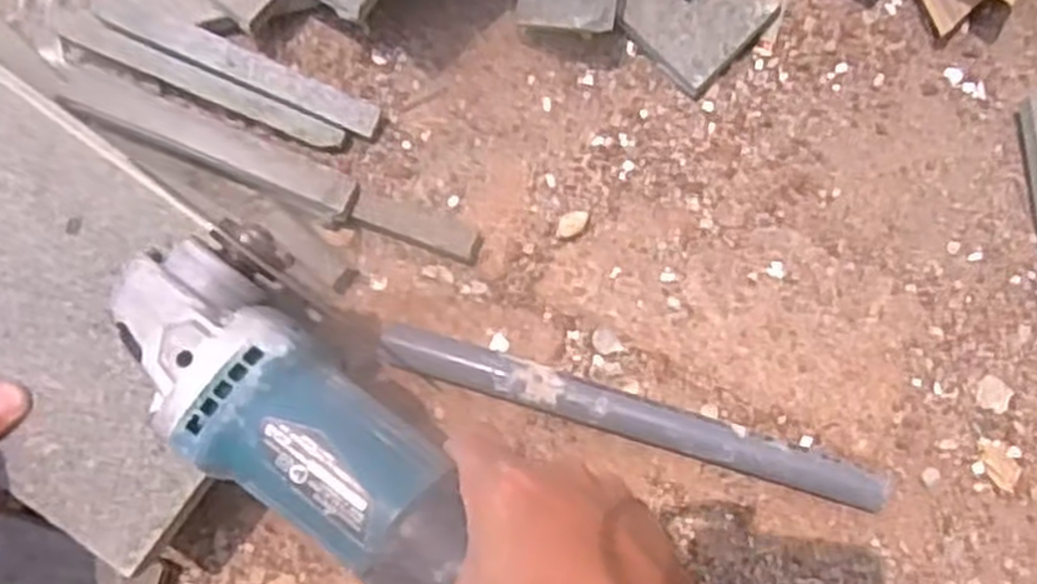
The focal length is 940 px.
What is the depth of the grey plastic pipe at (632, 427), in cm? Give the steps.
Endpoints: (380, 338), (888, 498)
Real span ≈ 27.9 cm
Span in pixels = √((888 - 380)² + (498 - 338)²) = 533 px
Distance = focal length × real span / span in pixels = 940 × 27.9 / 533 = 49.2 cm
